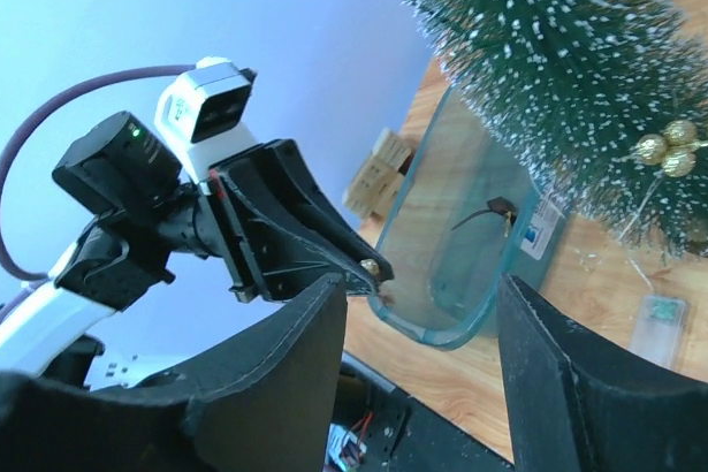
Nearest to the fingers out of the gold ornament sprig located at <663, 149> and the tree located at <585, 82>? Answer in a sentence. My pick is the tree.
